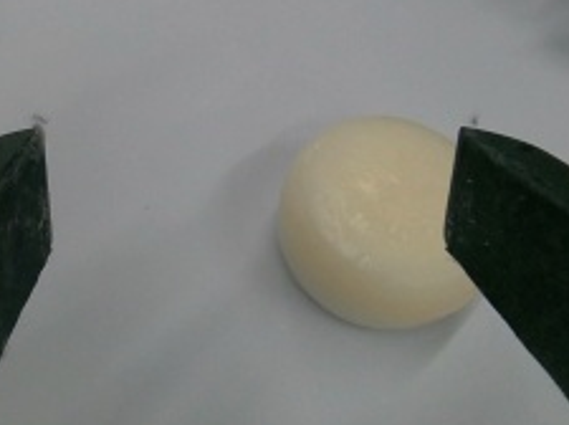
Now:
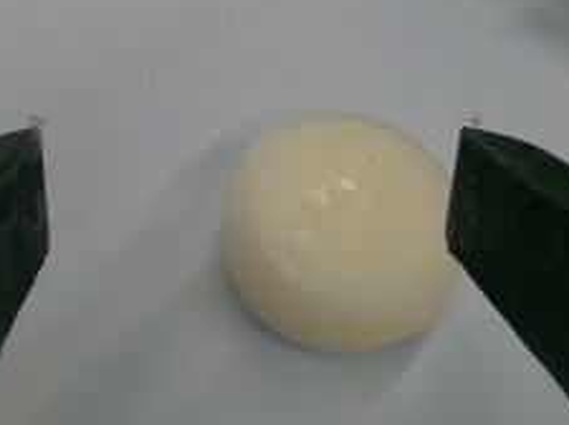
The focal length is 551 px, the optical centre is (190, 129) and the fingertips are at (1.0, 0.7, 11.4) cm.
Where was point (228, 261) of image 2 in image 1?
[285, 247]
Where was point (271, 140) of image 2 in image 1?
[325, 139]
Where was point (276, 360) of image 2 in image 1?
[327, 337]
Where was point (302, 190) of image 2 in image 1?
[355, 183]
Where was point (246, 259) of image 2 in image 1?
[306, 241]
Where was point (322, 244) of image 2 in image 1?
[374, 227]
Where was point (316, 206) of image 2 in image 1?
[368, 196]
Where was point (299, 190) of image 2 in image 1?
[352, 183]
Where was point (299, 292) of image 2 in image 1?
[356, 268]
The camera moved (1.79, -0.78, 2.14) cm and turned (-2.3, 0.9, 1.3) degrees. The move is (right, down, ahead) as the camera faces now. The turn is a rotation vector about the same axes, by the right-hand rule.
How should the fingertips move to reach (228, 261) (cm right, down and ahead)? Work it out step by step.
Match in image 1: (285, 247)
Lens distortion: small
Corrected for the turn = (285, 247) rotated by (2.3, -0.9, -1.3) degrees = (278, 222)
Shift in x = 278 - 228 = 50 px
Pixels from centre = 278 - 190 = 88 px
Depth = (focal length × move right - pixels from centre × move ahead) / shift = (551 × 1.79 - 88 × 2.14) / 50 = (986.29 - 188.32) / 50 = 797.97 / 50 = 16.0 cm
Right of the camera = (x - centre x) × depth / focal length = (228 - 190) × 16.0 / 551 = 1.1 cm
Down from the camera = (y - centre y) × depth / focal length = (261 - 129) × 16.0 / 551 = 3.8 cm
From the fingertips = (right, down, depth) - fingertips = (1.1, 3.8, 16.0) - (1.0, 0.7, 11.4) = (0.1, 3.1, 4.6) cm
Would the fingertips close on that exact spot? no
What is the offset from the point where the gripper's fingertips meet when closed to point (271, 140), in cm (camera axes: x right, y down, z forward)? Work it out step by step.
Match in image 1: (325, 139)
Lens distortion: small
Corrected for the turn = (325, 139) rotated by (2.3, -0.9, -1.3) degrees = (316, 114)
Shift in x = 316 - 271 = 45 px
Pixels from centre = 316 - 190 = 126 px
Depth = (focal length × move right - pixels from centre × move ahead) / shift = (551 × 1.79 - 126 × 2.14) / 45 = (986.29 - 269.64) / 45 = 716.65 / 45 = 15.9 cm
Right of the camera = (x - centre x) × depth / focal length = (271 - 190) × 15.9 / 551 = 2.3 cm
Down from the camera = (y - centre y) × depth / focal length = (140 - 129) × 15.9 / 551 = 0.3 cm
From the fingertips = (right, down, depth) - fingertips = (2.3, 0.3, 15.9) - (1.0, 0.7, 11.4) = (1.3, -0.4, 4.5) cm
Would the fingertips close on that exact spot? no
